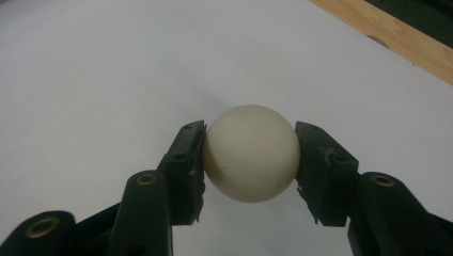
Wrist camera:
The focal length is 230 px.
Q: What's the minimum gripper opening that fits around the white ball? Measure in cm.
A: 3.7
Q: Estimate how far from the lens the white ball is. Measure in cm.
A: 8.5
